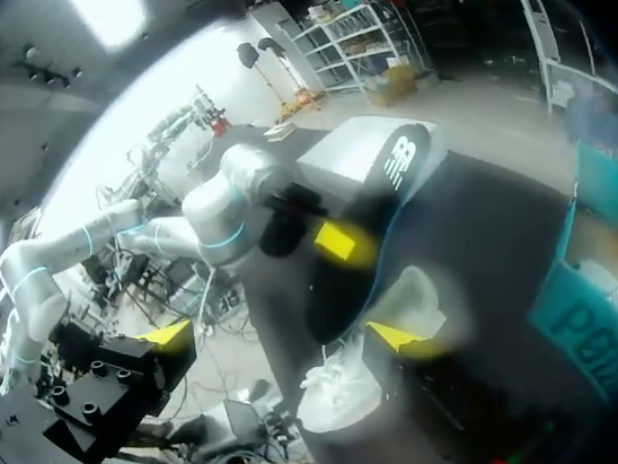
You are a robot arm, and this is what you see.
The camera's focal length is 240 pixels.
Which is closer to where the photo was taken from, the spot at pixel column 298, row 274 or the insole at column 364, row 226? insole at column 364, row 226
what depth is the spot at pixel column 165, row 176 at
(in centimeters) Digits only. 362.6
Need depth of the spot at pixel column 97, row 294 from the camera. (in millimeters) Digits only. 3367
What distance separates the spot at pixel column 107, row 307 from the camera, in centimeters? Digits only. 364.0
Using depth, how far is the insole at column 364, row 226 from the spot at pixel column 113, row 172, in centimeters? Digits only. 461.6
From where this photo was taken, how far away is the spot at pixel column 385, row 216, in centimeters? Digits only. 22.3
